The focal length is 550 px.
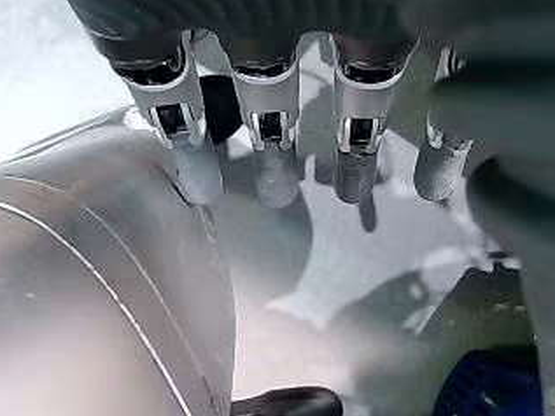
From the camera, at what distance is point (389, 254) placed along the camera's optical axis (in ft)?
2.262

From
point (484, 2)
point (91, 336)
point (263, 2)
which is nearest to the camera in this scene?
point (484, 2)

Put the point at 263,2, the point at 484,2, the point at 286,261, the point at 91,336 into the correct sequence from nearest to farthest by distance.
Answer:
the point at 484,2, the point at 263,2, the point at 91,336, the point at 286,261

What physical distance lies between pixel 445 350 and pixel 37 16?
0.613m

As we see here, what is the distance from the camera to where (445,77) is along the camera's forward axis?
0.259 ft

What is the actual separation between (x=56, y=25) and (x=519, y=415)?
60.2 cm

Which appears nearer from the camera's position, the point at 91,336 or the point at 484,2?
the point at 484,2

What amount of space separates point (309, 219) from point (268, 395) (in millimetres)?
216

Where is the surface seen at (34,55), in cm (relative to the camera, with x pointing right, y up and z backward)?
(-24.3, 14.7, -61.7)

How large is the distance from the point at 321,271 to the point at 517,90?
0.624 meters

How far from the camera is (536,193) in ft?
0.216

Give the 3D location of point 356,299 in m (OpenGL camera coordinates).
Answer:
(0.101, -0.118, -0.695)

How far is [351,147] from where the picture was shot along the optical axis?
0.171 m

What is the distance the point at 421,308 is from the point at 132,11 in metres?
0.675

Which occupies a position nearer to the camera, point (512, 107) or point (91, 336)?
point (512, 107)

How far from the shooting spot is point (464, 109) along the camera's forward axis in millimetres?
73

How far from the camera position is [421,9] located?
0.234ft

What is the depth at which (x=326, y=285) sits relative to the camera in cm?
68.4

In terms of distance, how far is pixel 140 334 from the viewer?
138 mm

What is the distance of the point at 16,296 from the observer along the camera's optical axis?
9.2cm

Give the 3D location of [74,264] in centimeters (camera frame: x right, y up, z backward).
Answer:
(-3.8, -1.1, -10.7)

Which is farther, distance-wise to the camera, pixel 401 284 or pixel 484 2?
pixel 401 284

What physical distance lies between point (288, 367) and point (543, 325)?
0.652m
